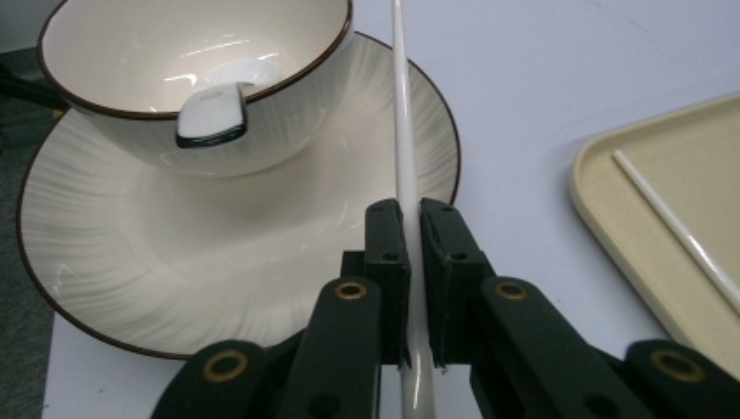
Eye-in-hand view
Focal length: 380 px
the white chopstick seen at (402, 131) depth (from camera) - 5.7 in
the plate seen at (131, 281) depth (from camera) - 5.9 in
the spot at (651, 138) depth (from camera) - 7.8 in
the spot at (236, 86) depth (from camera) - 4.3 in
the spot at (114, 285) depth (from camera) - 5.7 in
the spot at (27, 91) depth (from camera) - 40.4 in
